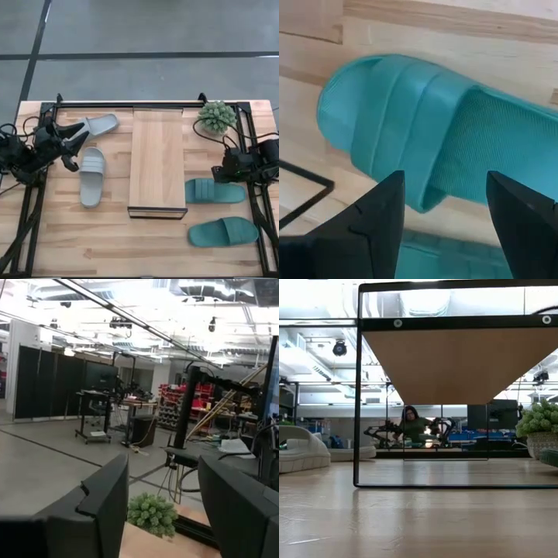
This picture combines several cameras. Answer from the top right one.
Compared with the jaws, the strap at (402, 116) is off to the left.
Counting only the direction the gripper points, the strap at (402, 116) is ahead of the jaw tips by 77 mm.
